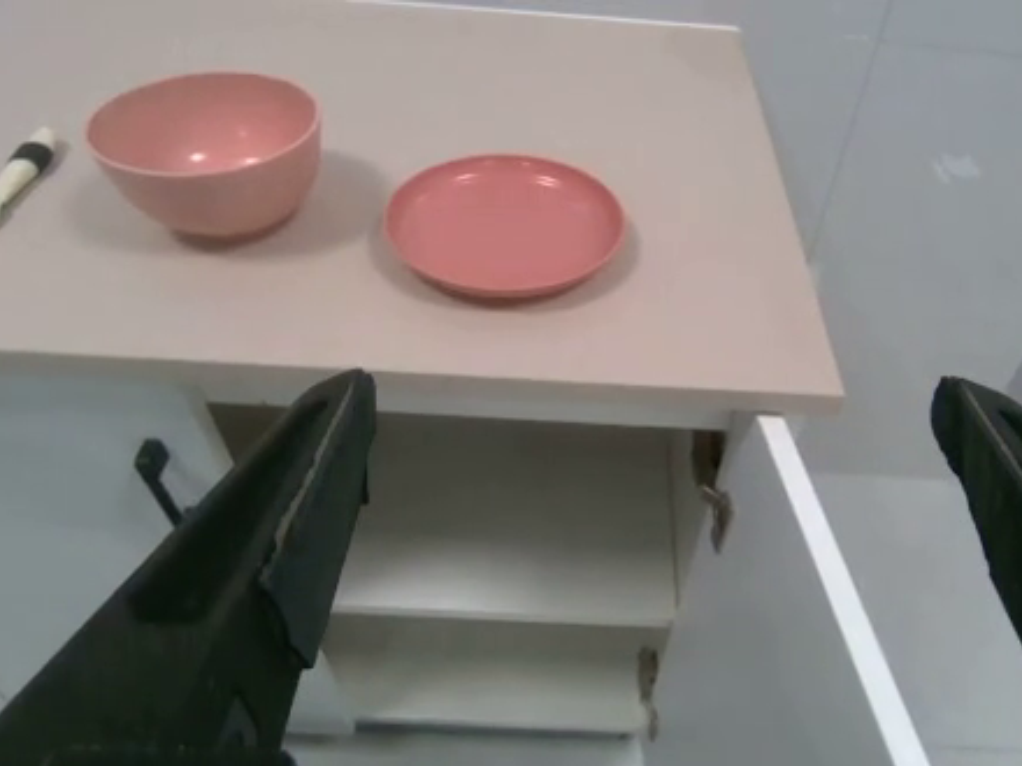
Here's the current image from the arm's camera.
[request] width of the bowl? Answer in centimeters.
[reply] Maybe 14.0 cm.
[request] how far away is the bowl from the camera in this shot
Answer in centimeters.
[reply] Looks like 54.9 cm.
